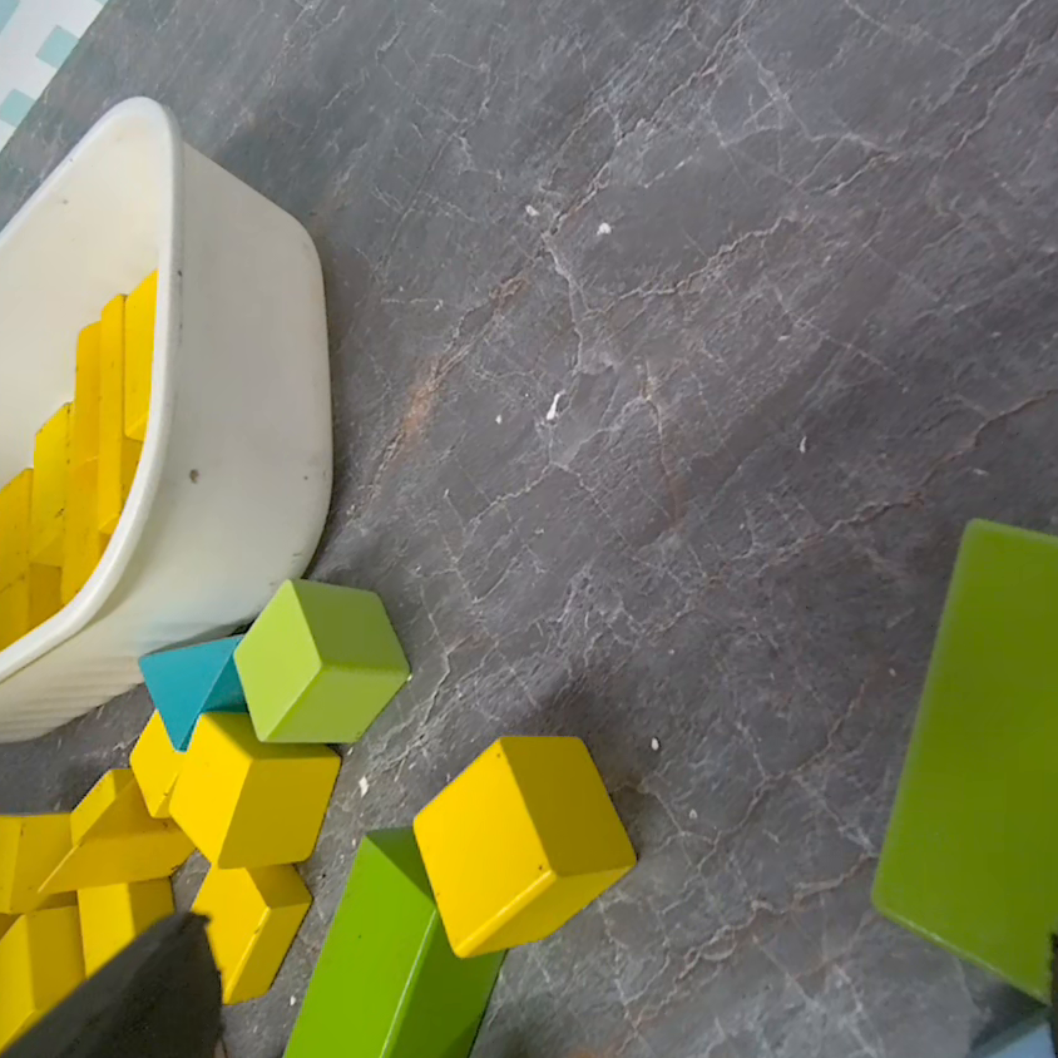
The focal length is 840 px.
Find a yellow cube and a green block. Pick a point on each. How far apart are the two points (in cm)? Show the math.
Yellow cube: at (522, 838), depth ≈ 16.6 cm
Green block: at (1057, 628), depth ≈ 12.1 cm
Offset across the image ≈ 9.4 cm
Depth offset = 16.6 - 12.1 = 4.5 cm
Distance = √(offset across the image² + depth offset²) = √(9.4² + 4.5²) = 10.4 cm
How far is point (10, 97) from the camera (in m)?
0.586
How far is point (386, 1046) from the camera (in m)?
0.177
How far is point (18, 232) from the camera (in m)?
0.312
